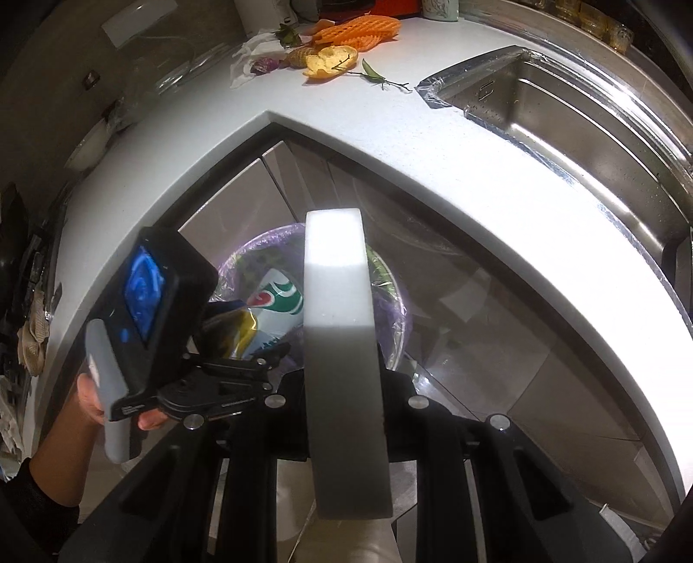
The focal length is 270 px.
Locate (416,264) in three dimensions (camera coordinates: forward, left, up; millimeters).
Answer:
(289, -78, 23)

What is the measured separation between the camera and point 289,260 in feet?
1.243

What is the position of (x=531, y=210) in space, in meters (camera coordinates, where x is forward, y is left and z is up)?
(0.139, -0.122, 0.049)

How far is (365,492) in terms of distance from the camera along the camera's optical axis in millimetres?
62

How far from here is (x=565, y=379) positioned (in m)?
0.176

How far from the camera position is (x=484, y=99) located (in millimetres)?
291

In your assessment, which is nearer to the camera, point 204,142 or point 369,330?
point 369,330

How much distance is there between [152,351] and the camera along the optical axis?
0.112m

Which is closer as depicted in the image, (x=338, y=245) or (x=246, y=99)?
(x=338, y=245)

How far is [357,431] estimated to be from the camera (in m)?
0.072

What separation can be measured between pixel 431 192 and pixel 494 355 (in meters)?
0.224

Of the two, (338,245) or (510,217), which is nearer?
(338,245)

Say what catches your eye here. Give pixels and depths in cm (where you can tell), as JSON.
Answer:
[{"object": "orange foam net", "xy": [359, 28]}, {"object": "can", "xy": [277, 307]}, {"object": "white L-shaped counter", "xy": [390, 143], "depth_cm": 17.9}, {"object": "green stem", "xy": [377, 75], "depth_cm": 21.6}, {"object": "flat white foam slab", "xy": [338, 303], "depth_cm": 9.4}, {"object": "steel sink", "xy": [563, 126]}]

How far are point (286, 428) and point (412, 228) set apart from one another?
205 mm

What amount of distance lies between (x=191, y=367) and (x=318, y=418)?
0.116 metres

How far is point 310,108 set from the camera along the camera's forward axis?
21.9 cm

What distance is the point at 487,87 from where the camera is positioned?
275mm

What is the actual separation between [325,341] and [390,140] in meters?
0.164
